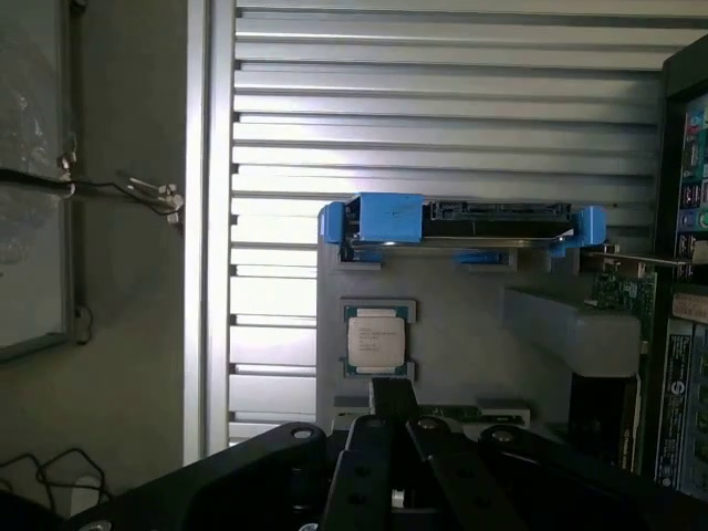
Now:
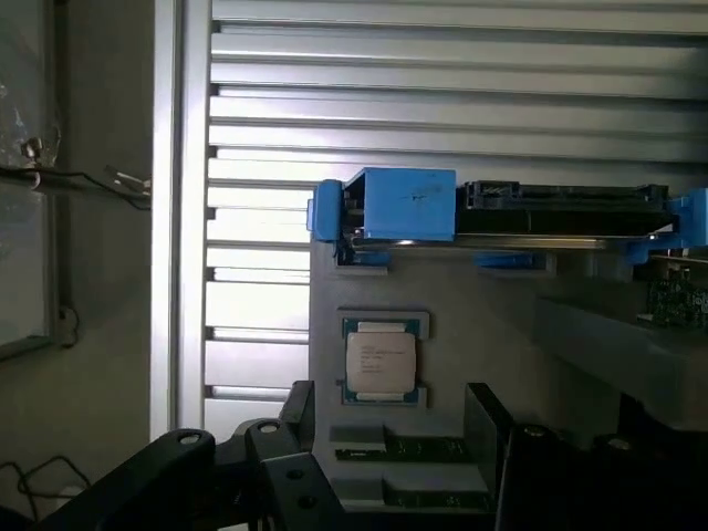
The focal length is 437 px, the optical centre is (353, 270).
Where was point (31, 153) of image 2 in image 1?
[66, 165]
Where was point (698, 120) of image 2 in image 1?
[638, 140]
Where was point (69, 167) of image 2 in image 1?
[85, 172]
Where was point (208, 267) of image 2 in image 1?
[232, 264]
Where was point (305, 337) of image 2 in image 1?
[313, 323]
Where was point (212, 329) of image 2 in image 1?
[235, 316]
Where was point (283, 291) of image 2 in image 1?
[295, 284]
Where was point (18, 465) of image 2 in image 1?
[35, 456]
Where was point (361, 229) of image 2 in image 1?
[357, 234]
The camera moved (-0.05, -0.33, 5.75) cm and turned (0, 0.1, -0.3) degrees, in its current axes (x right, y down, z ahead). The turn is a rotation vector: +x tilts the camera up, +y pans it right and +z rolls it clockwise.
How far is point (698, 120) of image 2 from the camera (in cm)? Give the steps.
In image 1: (638, 140)
Lens distortion: small
Without the rotation = (638, 140) rotated by (0, -0.1, 0.3) degrees = (638, 142)
Parallax in x = 638 - 698 = -60 px
Pixels from centre = 638 - 353 = 285 px
Depth = (focal length * move right - pixels from centre * move ahead) / parallax = (437 * (-0.05) - 285 * 5.75) / (-60) = (-21.85 - 1638.75) / (-60) = -1660.6 / (-60) = 27.7 cm
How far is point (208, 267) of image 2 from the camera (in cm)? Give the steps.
In image 1: (232, 264)
Lens distortion: small
Without the rotation = (232, 264) rotated by (0, -0.1, 0.3) degrees = (231, 263)
Parallax in x = 231 - 208 = 23 px
Pixels from centre = 231 - 353 = -122 px
Depth = (focal length * move right - pixels from centre * move ahead) / parallax = (437 * (-0.05) - (-122) * 5.75) / 23 = (-21.85 - (-701.5)) / 23 = 679.65 / 23 = 29.6 cm
